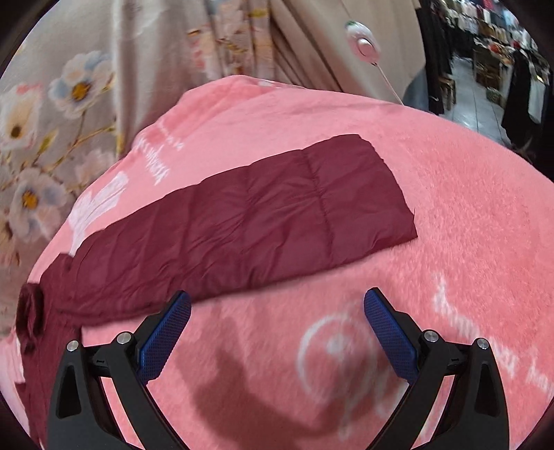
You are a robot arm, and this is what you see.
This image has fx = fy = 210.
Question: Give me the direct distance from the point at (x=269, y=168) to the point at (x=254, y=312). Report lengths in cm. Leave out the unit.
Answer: 15.7

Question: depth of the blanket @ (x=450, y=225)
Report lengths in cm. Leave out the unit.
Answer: 14.7

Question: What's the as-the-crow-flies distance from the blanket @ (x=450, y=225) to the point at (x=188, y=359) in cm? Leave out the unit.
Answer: 25.0

